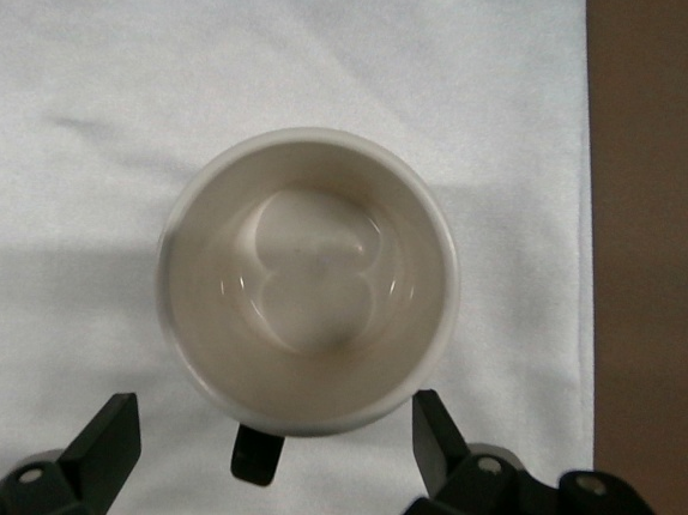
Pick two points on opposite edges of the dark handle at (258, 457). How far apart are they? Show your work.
True span ~ 1.7 cm
Edge pixels: (232, 449), (277, 464)
Apparent span = sqrt((277 - 232)**2 + (464 - 449)**2) = 47 px
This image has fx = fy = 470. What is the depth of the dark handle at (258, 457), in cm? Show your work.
Depth = focal length * true span / apparent span = 470 * 1.7 / 47 = 17.0 cm
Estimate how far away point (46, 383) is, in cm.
23.0
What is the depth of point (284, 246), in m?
0.23
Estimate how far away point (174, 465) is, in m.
0.22
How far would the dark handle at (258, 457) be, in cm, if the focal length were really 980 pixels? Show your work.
Depth = focal length * true span / apparent span = 980 * 1.7 / 47 = 35.4 cm
